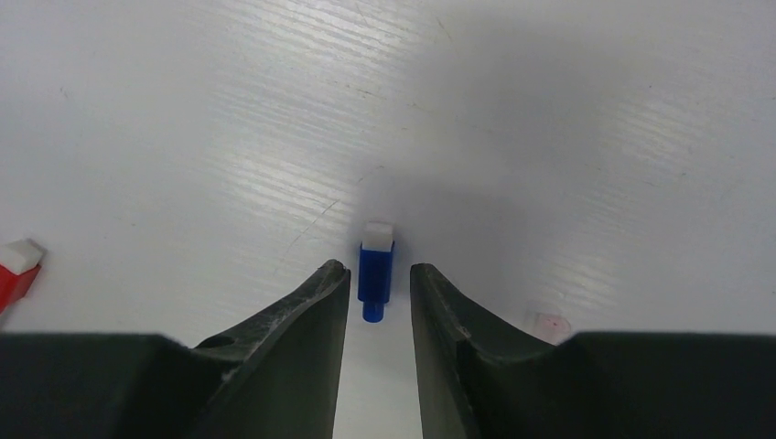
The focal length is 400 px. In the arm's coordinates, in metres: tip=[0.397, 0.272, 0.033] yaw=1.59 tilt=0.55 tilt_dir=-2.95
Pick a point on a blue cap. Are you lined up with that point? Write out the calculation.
Blue cap: pixel (376, 274)
Spot straight below the gripper: (379, 262)
Error right in the picture ≈ -0.001 m
Error up in the picture ≈ -0.005 m
Picture right, in the arm's axes = (cos(yaw), sin(yaw)) = (cos(1.59), sin(1.59)) = (-0.019, 1.000)
Picture up, in the arm's axes = (-sin(yaw), cos(yaw)) = (-1.000, -0.019)
Move = error right · picture right + error up · picture up = -0.001 · (-0.019, 1.000) + (-0.005) · (-1.000, -0.019) = (0.005, -0.001) m
Target = tip + move = (0.397, 0.272) + (0.005, -0.001) = (0.402, 0.271) m
Distance to move = √(0.005² + (-0.001)²) = 0.005 m
Lined up (within 0.02 m)? 0.005 < 0.02, so yes
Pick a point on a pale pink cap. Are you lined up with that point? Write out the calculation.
Pale pink cap: pixel (550, 325)
Spot straight below the gripper: (379, 262)
Error right in the picture ≈ 0.070 m
Error up in the picture ≈ -0.029 m
Picture right, in the arm's axes = (cos(yaw), sin(yaw)) = (cos(1.59), sin(1.59)) = (-0.019, 1.000)
Picture up, in the arm's axes = (-sin(yaw), cos(yaw)) = (-1.000, -0.019)
Move = error right · picture right + error up · picture up = 0.070 · (-0.019, 1.000) + (-0.029) · (-1.000, -0.019) = (0.028, 0.071) m
Target = tip + move = (0.397, 0.272) + (0.028, 0.071) = (0.425, 0.343) m
Distance to move = √(0.028² + 0.071²) = 0.076 m
Lined up (within 0.02 m)? 0.076 ≥ 0.02, so no
